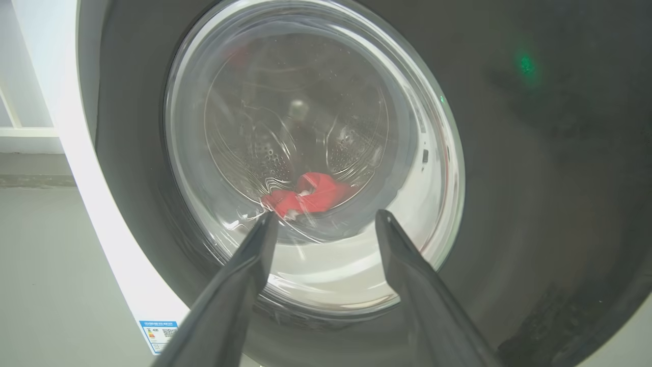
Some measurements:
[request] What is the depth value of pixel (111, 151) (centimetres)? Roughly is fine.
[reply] 27 cm
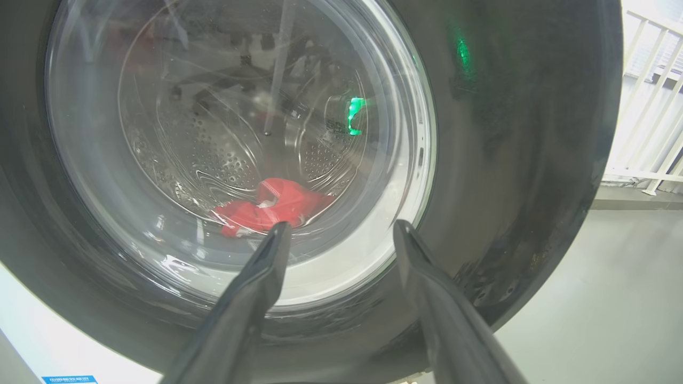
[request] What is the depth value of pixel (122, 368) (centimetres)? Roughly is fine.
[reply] 33 cm
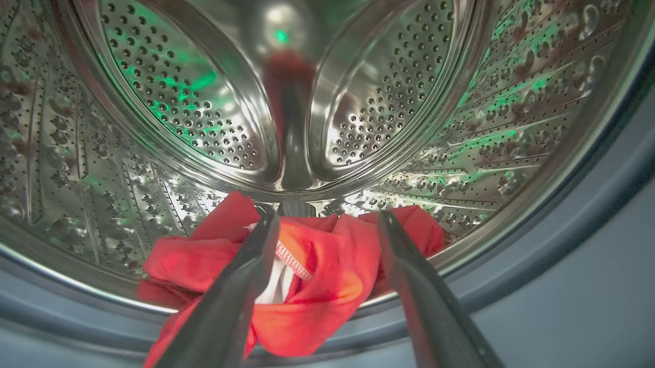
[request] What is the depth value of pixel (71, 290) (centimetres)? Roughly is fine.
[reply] 15 cm
